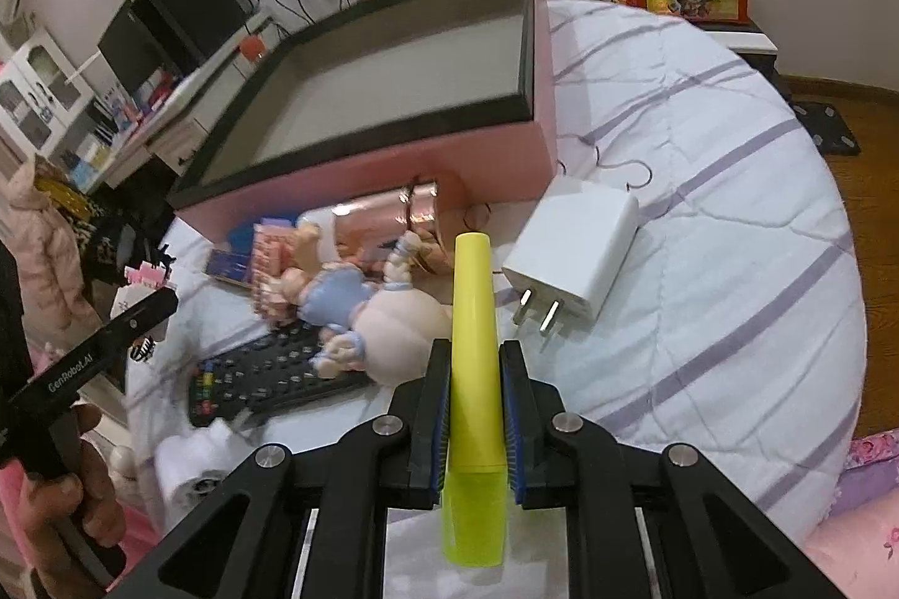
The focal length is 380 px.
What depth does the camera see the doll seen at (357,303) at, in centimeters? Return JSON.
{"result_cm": 14.8}
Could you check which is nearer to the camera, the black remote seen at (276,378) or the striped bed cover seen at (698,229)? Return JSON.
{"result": "striped bed cover"}
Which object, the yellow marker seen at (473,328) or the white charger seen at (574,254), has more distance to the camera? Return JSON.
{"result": "white charger"}
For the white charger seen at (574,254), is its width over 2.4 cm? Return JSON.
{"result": true}
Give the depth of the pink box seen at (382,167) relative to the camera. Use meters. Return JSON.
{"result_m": 0.175}
